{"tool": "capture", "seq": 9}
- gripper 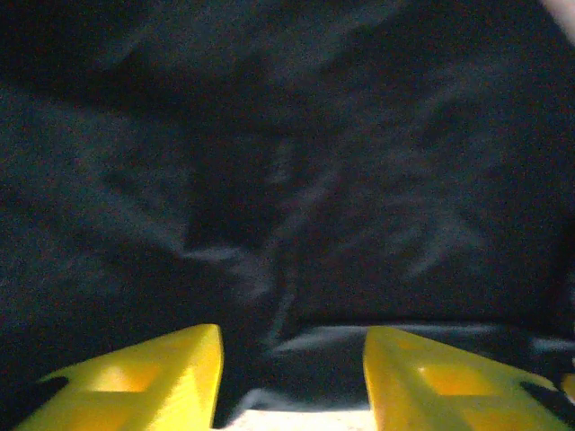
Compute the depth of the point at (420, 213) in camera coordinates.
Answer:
251 mm
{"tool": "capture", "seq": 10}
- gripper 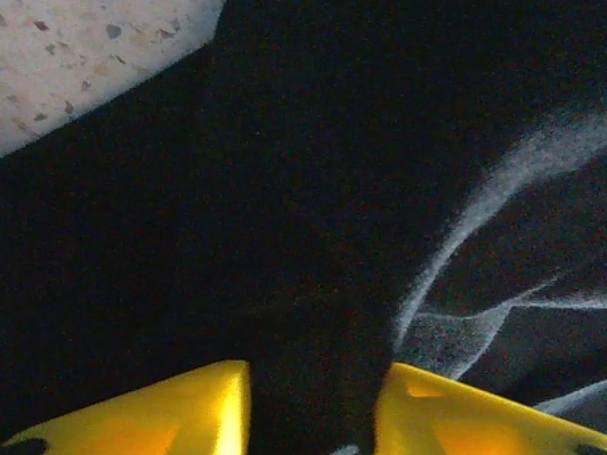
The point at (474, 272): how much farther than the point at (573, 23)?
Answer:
36 mm
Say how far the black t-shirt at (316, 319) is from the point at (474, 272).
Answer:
50 mm
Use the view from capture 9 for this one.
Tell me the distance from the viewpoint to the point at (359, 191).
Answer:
223 mm
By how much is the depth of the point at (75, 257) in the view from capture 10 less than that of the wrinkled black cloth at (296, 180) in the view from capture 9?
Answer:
81 mm
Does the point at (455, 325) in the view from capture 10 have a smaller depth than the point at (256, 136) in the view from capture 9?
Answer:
yes
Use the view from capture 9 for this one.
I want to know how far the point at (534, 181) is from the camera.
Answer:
304 mm
